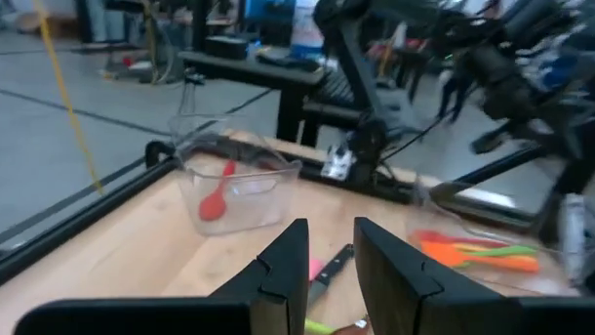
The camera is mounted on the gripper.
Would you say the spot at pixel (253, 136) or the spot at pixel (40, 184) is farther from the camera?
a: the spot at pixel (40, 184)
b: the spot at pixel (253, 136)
a
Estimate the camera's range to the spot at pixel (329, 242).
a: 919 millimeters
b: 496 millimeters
b
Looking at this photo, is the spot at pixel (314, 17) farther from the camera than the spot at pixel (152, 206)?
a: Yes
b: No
a
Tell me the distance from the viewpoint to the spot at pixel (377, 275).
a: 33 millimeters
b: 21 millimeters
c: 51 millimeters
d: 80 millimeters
d
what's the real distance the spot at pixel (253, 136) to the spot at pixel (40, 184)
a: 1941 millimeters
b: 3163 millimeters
a
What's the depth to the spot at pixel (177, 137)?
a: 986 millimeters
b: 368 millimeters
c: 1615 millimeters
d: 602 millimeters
d
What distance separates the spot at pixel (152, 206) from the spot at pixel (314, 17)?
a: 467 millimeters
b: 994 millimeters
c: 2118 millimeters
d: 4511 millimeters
a
